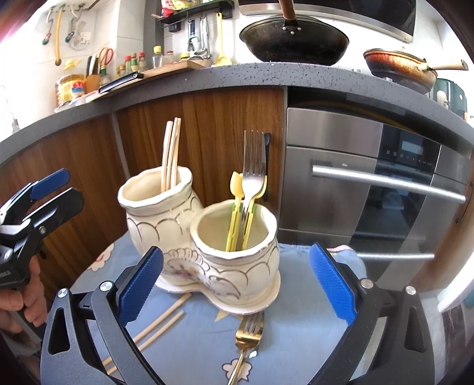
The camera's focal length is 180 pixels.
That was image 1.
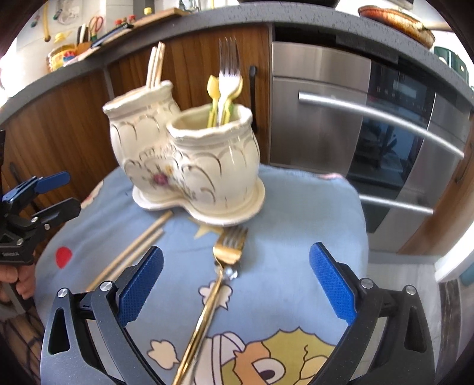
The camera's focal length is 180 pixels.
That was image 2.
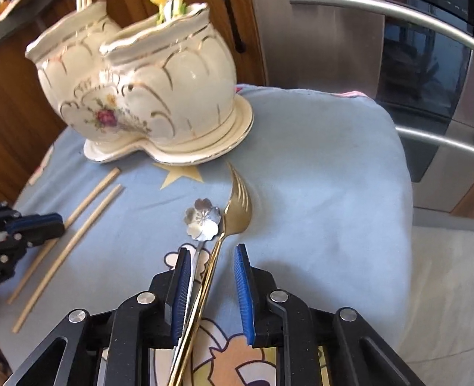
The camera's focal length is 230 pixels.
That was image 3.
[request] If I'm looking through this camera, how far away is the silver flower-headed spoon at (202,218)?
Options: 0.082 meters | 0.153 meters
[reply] 0.153 meters
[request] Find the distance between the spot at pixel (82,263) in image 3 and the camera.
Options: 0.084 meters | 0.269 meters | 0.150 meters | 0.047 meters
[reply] 0.150 meters
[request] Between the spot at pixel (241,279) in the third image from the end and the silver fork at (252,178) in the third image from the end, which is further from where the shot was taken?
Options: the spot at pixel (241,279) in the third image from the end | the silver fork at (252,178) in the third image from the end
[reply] the silver fork at (252,178) in the third image from the end
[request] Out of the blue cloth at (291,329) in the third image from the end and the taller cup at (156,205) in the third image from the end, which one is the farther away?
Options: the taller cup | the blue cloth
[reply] the blue cloth
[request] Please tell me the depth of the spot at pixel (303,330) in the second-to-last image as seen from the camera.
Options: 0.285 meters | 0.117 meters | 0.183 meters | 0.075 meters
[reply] 0.117 meters
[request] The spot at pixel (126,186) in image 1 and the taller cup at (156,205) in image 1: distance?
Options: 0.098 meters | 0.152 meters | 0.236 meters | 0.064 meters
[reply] 0.064 meters
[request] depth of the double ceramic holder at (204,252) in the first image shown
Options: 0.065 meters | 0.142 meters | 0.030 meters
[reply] 0.142 meters
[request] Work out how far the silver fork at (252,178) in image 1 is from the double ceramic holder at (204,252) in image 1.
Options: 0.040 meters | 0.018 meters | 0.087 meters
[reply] 0.087 meters
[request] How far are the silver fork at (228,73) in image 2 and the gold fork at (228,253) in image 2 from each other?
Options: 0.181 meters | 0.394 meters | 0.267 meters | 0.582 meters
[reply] 0.181 meters
